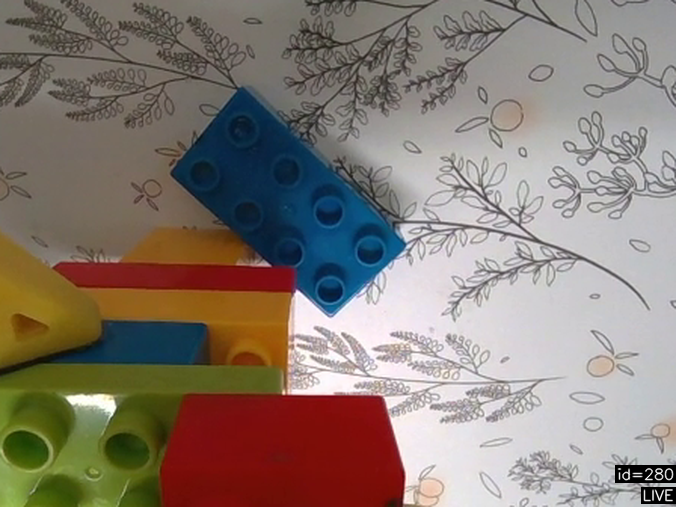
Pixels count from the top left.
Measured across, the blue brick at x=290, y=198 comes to 1.2 in.
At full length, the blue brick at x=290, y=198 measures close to 2.5 in.
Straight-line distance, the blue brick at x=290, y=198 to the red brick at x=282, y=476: 4.1 in.
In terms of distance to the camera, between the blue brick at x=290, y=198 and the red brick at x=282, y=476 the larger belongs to the blue brick.
